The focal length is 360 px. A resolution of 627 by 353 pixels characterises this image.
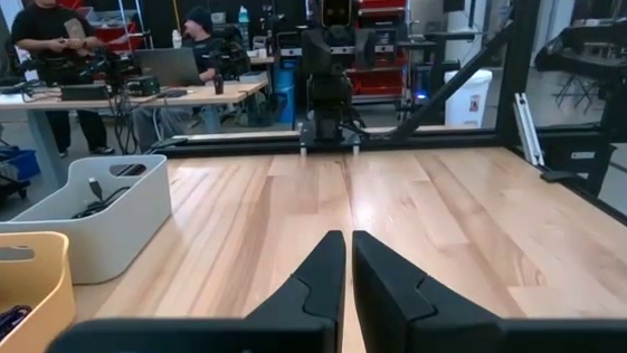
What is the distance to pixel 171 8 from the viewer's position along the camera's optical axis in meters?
4.402

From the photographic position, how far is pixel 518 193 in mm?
544

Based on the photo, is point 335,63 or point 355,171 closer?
point 335,63

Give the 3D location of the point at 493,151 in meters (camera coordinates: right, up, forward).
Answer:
(0.362, 0.051, 0.723)

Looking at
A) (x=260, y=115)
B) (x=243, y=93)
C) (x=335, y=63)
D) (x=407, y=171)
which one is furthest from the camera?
(x=260, y=115)

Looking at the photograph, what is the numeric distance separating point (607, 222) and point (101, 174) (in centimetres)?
69.3

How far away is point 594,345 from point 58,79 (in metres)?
3.134

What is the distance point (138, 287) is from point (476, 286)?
346 mm

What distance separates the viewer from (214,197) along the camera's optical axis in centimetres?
57.6

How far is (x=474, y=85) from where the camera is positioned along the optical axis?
143.39 inches

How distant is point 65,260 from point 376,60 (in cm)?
47.4

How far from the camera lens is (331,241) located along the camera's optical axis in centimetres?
9.7

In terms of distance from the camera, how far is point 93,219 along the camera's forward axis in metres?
0.354

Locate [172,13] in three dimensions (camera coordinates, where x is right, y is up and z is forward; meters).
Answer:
(-1.710, 1.974, 4.423)

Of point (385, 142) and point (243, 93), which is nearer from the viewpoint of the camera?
point (385, 142)

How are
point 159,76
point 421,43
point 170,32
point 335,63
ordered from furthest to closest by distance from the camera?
point 170,32 → point 421,43 → point 159,76 → point 335,63

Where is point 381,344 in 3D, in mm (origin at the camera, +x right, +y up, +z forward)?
(14, -36, 75)

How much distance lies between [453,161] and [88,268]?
60.2cm

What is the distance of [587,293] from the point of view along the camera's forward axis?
13.26 inches

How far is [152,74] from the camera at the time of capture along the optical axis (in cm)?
229.3

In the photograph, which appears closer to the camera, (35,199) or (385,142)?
(385,142)

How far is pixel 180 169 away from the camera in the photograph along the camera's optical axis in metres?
0.705

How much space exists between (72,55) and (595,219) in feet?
10.114
